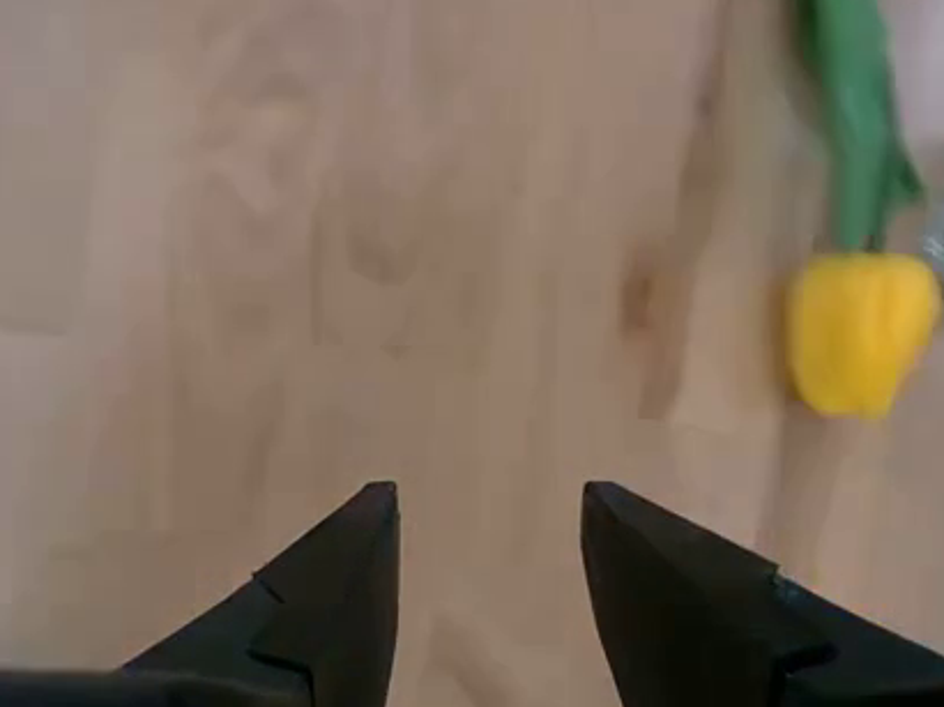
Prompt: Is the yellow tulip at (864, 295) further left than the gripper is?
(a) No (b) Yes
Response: (a)

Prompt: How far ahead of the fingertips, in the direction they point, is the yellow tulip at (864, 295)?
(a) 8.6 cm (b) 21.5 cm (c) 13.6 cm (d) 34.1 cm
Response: (a)

